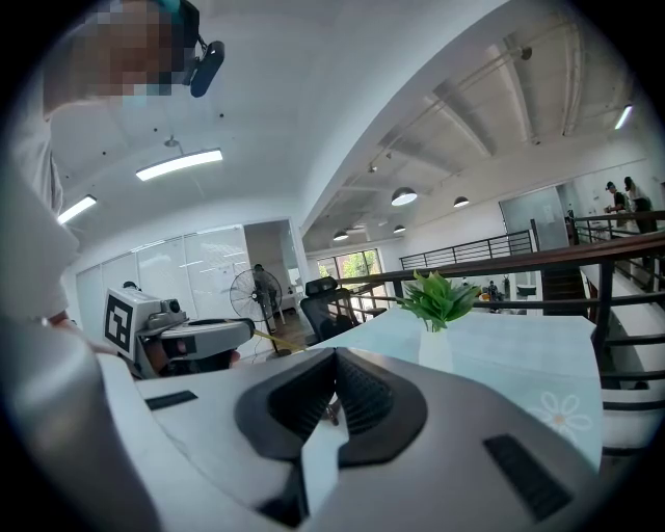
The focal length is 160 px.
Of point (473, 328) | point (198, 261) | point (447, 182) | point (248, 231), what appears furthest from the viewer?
point (447, 182)

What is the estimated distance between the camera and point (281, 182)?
9.516 feet

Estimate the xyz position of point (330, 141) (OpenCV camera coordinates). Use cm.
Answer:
(-4.7, -141.3, 148.5)

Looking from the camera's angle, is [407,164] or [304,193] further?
[407,164]

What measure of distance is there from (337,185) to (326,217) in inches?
144.11

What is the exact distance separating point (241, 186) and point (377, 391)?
351.4 cm

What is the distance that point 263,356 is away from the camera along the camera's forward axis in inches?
89.73

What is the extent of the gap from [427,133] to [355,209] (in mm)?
3370

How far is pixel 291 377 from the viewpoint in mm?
63

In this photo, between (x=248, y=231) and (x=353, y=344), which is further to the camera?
(x=248, y=231)

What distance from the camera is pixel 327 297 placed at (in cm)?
158.9

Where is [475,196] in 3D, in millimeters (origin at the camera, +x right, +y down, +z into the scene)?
(4285, -2162, 3602)

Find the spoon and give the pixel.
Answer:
(262,336)

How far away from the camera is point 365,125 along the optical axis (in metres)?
0.987

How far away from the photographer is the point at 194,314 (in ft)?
6.757

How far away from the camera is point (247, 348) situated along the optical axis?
7.533 ft

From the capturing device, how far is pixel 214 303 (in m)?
2.228

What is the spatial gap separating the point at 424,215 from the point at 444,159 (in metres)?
2.333
